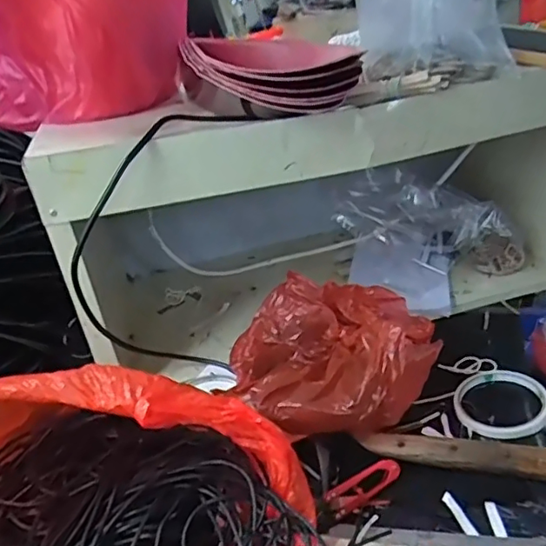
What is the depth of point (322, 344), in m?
0.507
